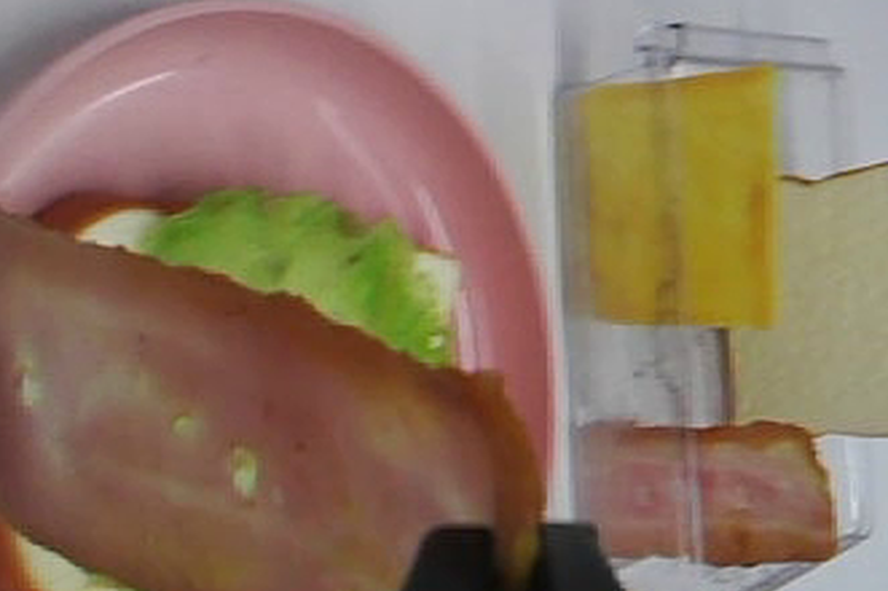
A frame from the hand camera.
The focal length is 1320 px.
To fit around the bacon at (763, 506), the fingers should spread 4.3 cm.
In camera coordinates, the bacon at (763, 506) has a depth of 40.9 cm.
